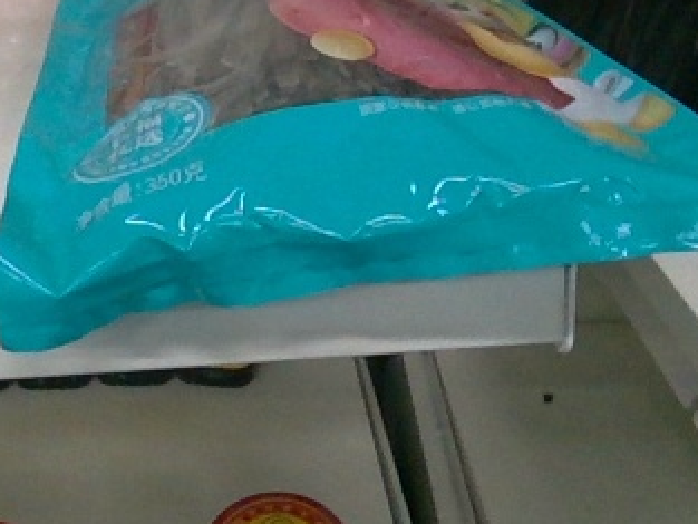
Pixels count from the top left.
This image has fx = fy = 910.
The camera is separated from the spot at (161, 23) by thirty-four centimetres.
The direct distance between the spot at (440, 342) and the spot at (605, 101) works out to nine centimetres.
In camera coordinates, the spot at (299, 295) has a depth of twenty-three centimetres.
The vector from the spot at (224, 264) to the spot at (50, 279) has a length of four centimetres.
The estimated depth of the spot at (50, 279) from the camera is twenty-two centimetres.
